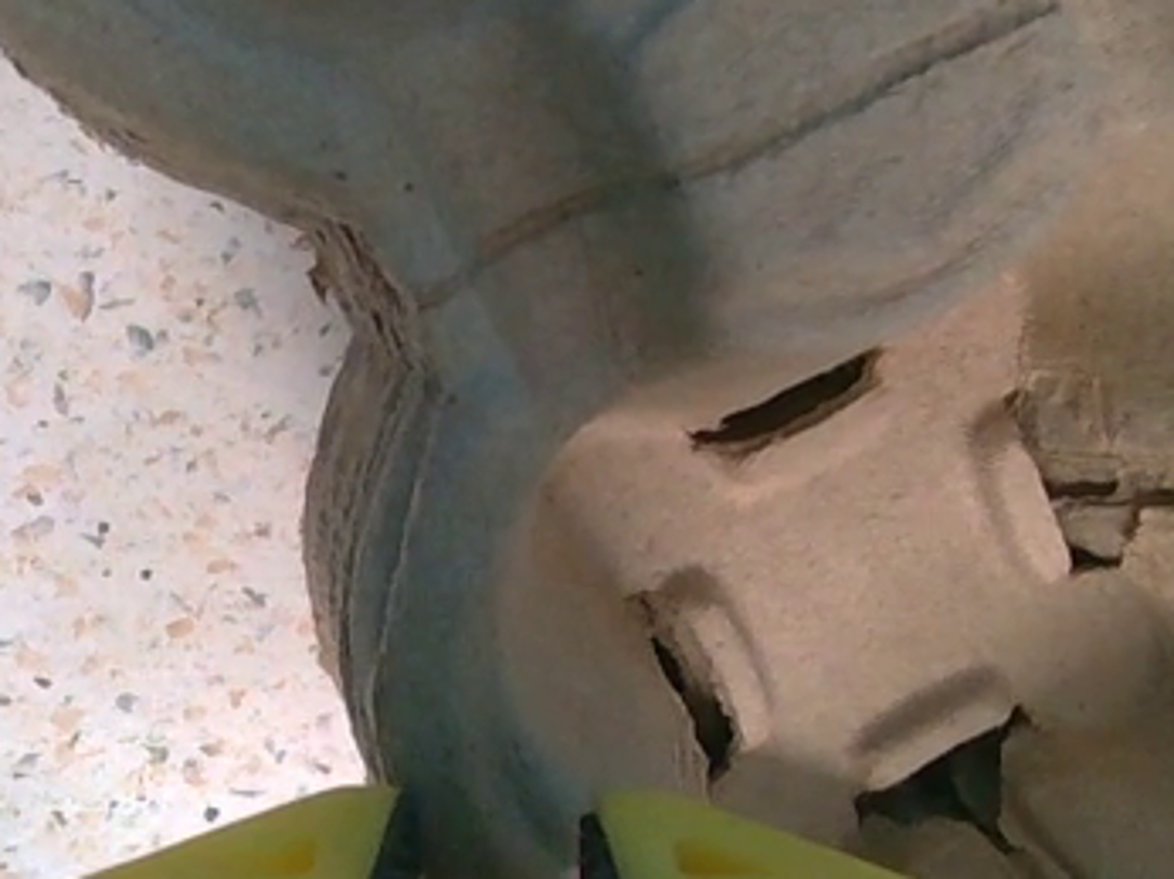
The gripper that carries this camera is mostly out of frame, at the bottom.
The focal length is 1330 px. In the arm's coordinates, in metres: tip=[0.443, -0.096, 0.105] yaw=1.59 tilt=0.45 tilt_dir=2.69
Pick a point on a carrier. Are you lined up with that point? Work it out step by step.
Carrier: at (819, 167)
Going straight down, the gripper lands at: (496, 853)
Offset right in the picture ≈ 0.022 m
Offset up in the picture ≈ 0.049 m
Picture right, in the arm's axes = (cos(yaw), sin(yaw)) = (cos(1.59), sin(1.59)) = (-0.019, 1.000)
Picture up, in the arm's axes = (-sin(yaw), cos(yaw)) = (-1.000, -0.019)
Move = offset right × picture right + offset up × picture up = 0.022 × (-0.019, 1.000) + 0.049 × (-1.000, -0.019) = (-0.049, 0.021) m
Target = tip + move = (0.443, -0.096) + (-0.049, 0.021) = (0.394, -0.075) m
Distance to move = √((-0.049)² + 0.021²) = 0.053 m
Lined up (within 0.02 m)? 0.053 ≥ 0.02, so no
